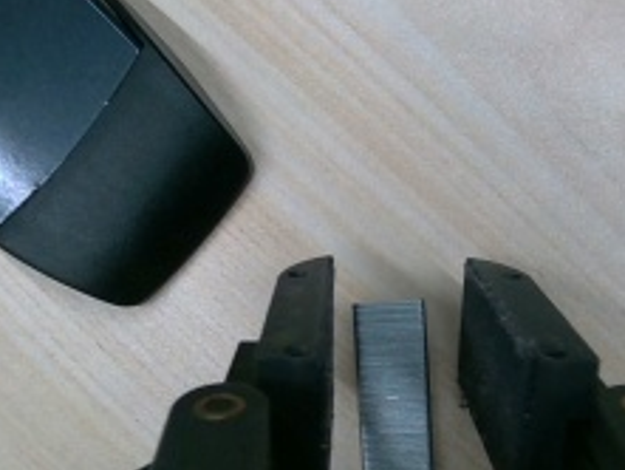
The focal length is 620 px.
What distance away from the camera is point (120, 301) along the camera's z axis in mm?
119

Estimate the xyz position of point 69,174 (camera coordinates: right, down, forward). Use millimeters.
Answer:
(-44, -11, 114)

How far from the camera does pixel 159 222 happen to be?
0.116m

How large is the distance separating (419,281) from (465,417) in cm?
2.6

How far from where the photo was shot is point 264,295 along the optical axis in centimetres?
12.0

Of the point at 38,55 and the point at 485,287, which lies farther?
the point at 38,55

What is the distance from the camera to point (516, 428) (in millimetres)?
71

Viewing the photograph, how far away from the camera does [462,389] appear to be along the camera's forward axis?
9.5 centimetres

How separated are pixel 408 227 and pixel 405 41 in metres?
0.036

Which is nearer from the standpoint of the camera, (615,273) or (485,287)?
(485,287)

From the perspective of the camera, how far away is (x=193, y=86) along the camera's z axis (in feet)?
0.375

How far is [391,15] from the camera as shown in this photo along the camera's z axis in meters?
0.119

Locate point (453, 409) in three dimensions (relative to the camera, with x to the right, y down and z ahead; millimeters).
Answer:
(24, 30, 102)

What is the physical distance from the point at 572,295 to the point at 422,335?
0.113 feet

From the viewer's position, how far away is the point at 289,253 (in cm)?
12.0

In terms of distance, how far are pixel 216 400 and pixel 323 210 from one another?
5.5cm

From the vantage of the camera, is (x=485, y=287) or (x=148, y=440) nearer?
(x=485, y=287)

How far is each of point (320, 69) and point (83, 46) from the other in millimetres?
43

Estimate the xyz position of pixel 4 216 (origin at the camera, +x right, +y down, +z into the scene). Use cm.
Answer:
(-5.6, -0.3, 11.5)

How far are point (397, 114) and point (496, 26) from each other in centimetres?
2.4

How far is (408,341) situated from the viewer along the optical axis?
0.309ft
